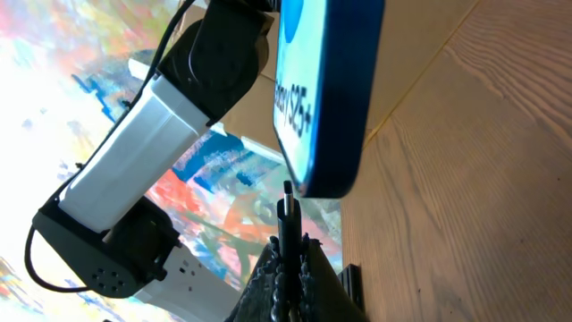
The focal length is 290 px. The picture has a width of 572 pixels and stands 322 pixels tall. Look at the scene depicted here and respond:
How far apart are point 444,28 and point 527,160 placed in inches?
17.43

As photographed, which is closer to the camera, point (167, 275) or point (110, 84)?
point (167, 275)

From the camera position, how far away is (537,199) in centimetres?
31.4

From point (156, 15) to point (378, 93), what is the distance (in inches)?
24.48

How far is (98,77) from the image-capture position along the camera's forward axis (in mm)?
877

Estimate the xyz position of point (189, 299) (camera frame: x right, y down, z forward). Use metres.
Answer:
(-0.110, 0.163, 0.337)

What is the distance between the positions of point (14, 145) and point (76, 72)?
0.454 m

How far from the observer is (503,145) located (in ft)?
1.275

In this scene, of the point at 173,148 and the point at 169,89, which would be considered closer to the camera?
the point at 169,89

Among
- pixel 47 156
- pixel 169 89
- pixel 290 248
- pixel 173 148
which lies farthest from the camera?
pixel 47 156

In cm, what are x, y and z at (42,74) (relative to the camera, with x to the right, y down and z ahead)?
(-75.3, -26.6, 89.9)

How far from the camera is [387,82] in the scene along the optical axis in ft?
2.462

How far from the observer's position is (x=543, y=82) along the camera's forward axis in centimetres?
37.3

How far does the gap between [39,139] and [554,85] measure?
138.5 centimetres

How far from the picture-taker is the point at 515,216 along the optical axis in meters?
0.331

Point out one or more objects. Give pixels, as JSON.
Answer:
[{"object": "charger", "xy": [286, 207]}]

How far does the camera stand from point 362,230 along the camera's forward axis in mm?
651

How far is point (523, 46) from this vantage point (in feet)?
1.430
